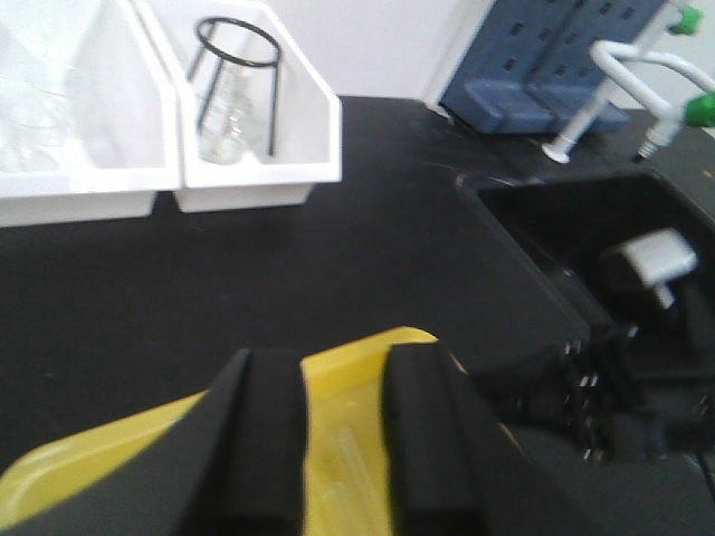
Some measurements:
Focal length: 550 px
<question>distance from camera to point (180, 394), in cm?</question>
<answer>Approximately 38.7 centimeters</answer>
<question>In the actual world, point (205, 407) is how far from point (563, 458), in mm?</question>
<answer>Approximately 465 millimeters</answer>
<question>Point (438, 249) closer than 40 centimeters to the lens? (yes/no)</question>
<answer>No</answer>
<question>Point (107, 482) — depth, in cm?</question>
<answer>Approximately 7.1 centimeters</answer>
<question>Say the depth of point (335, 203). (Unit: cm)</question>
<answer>Approximately 61.0 centimeters</answer>
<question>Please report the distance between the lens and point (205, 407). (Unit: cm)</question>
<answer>Approximately 9.3 centimeters</answer>
